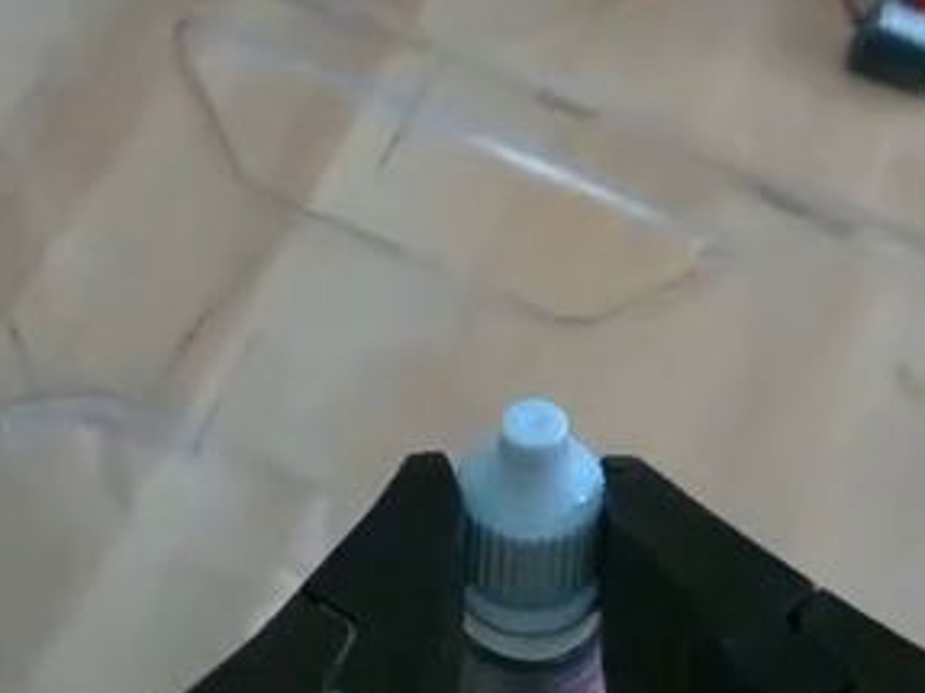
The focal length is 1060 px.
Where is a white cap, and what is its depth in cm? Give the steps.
Location: (533, 472)
Endpoints: (530, 401), (530, 636)
Apparent span = 636 - 401 = 235 px
Actual span ≈ 2.2 cm
Distance from the camera = focal length × actual span / apparent span = 1060 × 2.2 / 235 = 9.9 cm
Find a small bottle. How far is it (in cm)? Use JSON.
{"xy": [913, 53], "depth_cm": 28.6}
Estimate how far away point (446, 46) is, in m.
0.279
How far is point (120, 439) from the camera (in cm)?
20.5
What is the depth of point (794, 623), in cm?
7.1
